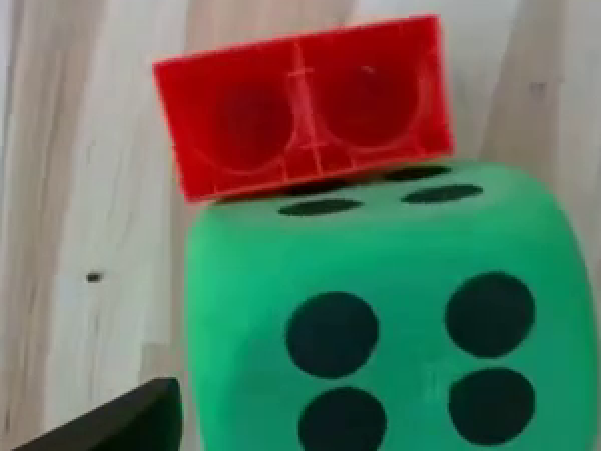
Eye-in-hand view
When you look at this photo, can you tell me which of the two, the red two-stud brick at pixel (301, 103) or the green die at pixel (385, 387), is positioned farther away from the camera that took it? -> the red two-stud brick
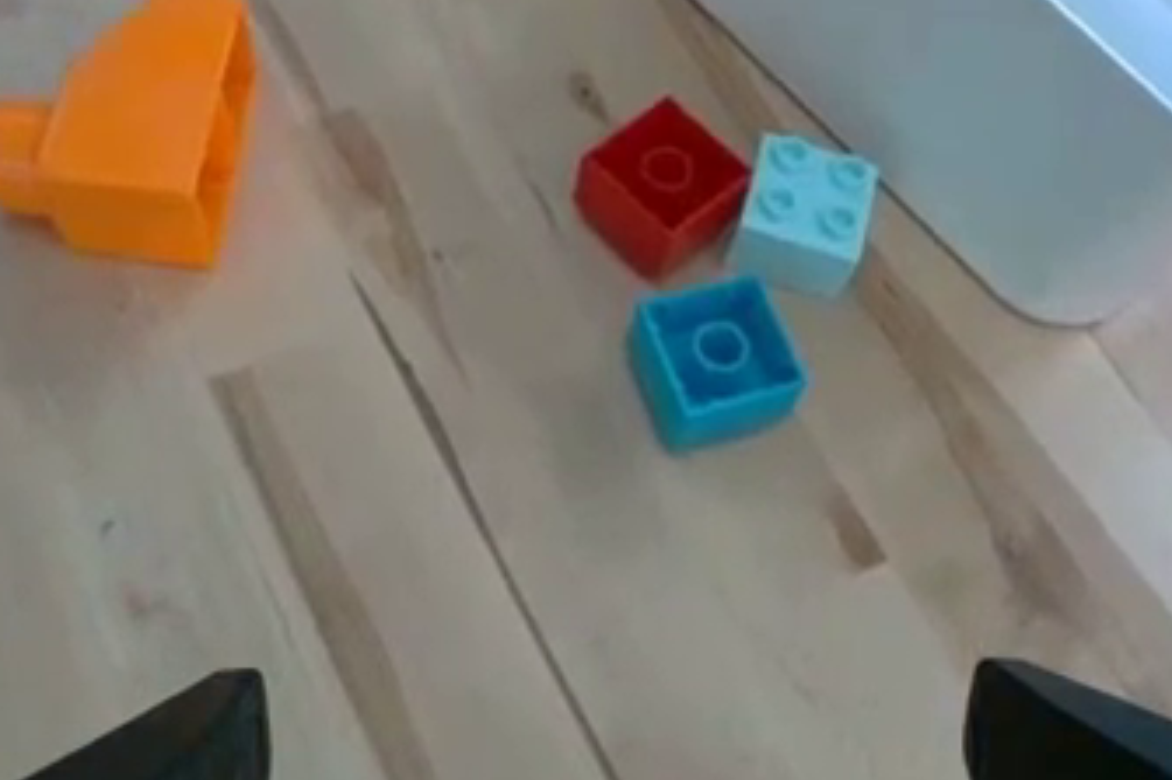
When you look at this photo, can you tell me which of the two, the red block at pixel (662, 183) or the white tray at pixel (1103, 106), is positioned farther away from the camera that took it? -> the red block
